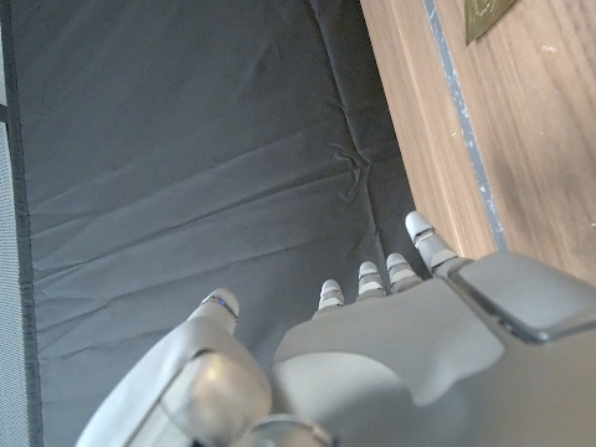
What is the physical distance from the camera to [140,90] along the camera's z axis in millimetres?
659

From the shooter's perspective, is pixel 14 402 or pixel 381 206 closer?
pixel 381 206

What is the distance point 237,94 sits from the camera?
0.59 meters

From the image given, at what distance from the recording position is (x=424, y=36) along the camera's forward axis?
10.83 inches

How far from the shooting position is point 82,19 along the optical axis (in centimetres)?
74.4

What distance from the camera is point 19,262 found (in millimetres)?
682

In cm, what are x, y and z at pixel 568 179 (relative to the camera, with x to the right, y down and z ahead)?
(14.3, -2.1, 13.2)

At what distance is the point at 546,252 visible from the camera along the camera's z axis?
0.528 ft

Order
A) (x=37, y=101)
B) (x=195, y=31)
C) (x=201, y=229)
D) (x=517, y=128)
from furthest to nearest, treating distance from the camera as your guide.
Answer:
(x=37, y=101)
(x=195, y=31)
(x=201, y=229)
(x=517, y=128)

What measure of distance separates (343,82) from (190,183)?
0.36m

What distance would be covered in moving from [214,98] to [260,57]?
12.3 cm

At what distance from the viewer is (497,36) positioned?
6.43 inches

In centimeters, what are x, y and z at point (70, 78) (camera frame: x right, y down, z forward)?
(-53.6, -31.5, 72.6)

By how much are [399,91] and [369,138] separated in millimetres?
125

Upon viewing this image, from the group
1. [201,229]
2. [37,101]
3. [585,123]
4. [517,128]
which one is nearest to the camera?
[585,123]

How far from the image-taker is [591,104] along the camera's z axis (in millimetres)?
111

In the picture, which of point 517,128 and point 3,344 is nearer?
point 517,128

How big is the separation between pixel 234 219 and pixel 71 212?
1.260 ft

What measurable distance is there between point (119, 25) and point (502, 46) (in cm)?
83.1

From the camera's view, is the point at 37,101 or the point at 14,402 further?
the point at 37,101

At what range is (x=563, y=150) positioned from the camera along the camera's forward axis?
0.434ft

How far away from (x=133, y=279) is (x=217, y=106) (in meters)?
0.37

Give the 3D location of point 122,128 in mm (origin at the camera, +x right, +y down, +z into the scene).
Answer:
(-381, -191, 657)
